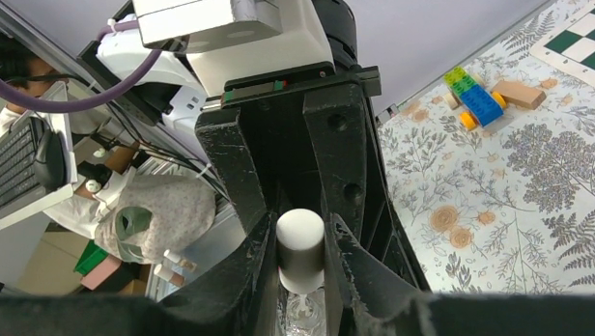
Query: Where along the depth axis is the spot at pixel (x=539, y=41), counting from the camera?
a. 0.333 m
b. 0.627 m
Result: b
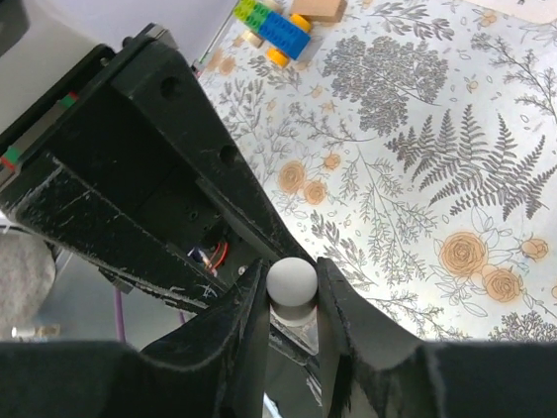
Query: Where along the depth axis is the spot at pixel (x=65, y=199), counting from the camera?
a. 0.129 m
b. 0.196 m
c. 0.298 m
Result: a
